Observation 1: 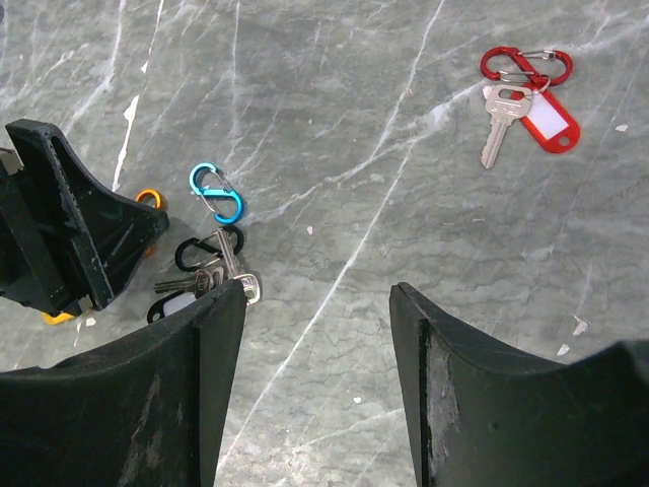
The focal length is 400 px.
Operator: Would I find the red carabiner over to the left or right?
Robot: Right
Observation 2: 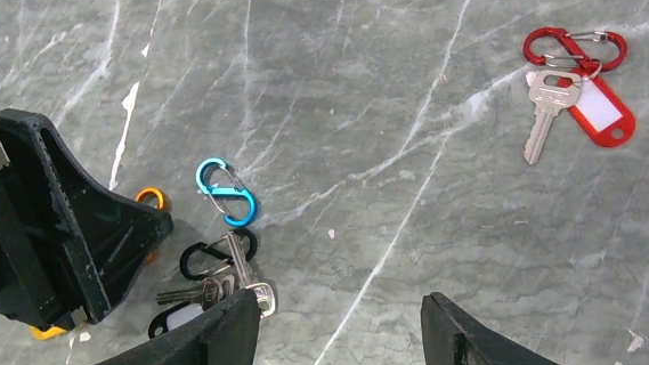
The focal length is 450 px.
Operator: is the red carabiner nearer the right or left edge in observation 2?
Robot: Right
